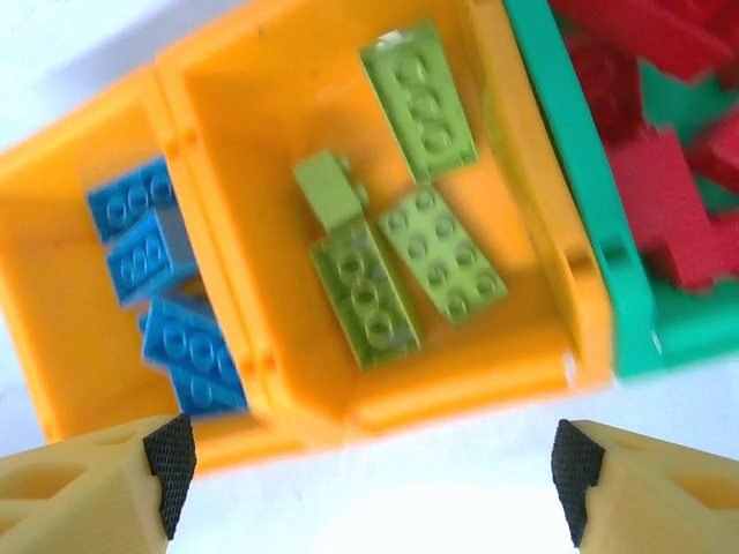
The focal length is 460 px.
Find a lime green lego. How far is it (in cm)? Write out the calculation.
Location: (407, 68)
Edge pixels: (393, 33), (448, 171)
Size in the image = √((448 − 393)² + (171 − 33)²) = 149 px
Real size ≈ 6.2 cm
Depth = focal length × real size ÷ size in the image = 460 × 6.2 ÷ 149 = 19.1 cm
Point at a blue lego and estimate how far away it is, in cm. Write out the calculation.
Location: (152, 259)
Edge pixels: (135, 224), (163, 290)
Size in the image = √((163 − 135)² + (290 − 224)²) = 72 px
Real size ≈ 3.6 cm
Depth = focal length × real size ÷ size in the image = 460 × 3.6 ÷ 72 = 23.0 cm
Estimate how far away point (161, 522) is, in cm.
8.2
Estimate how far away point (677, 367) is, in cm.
16.9
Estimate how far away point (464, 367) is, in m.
0.189
